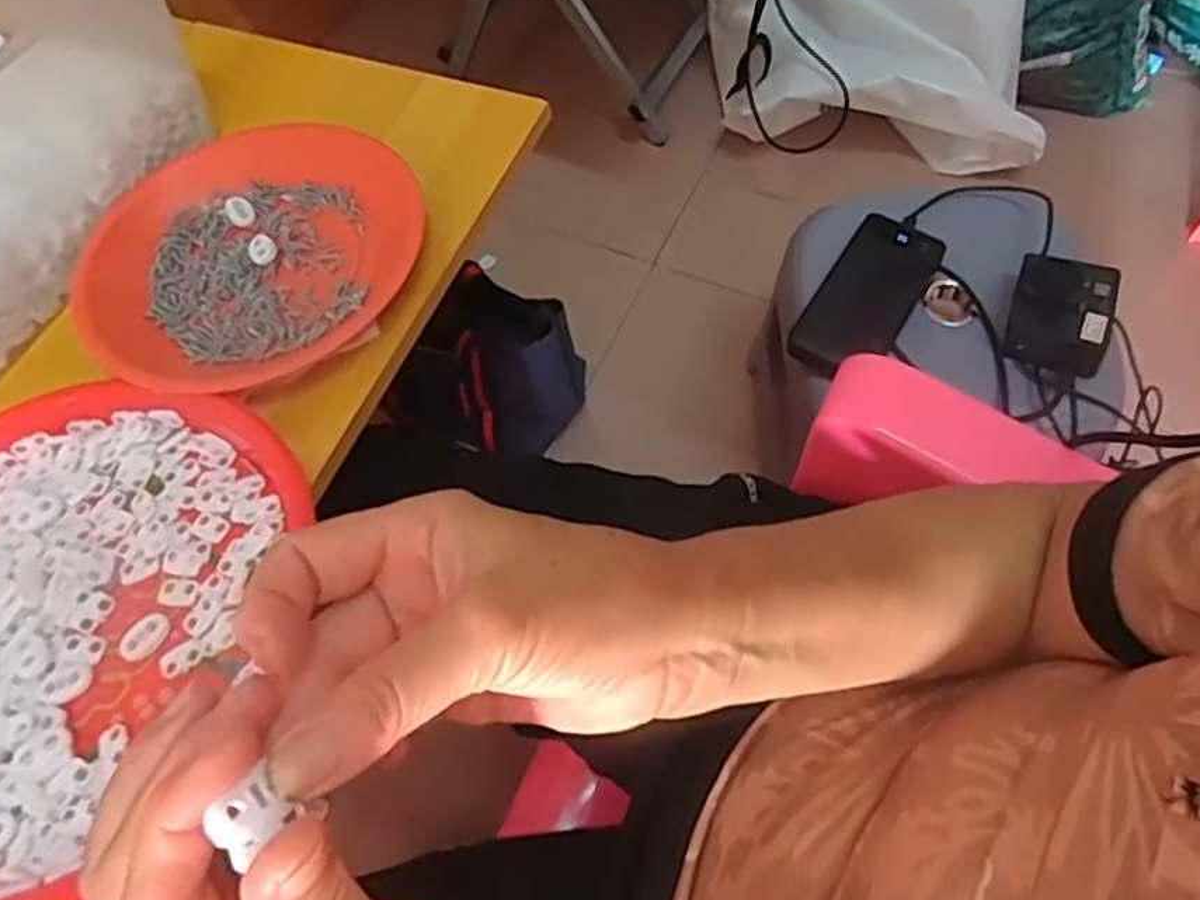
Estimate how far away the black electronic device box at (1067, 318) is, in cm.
68.8
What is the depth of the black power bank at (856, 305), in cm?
72.3
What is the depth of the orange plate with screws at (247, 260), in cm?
51.2
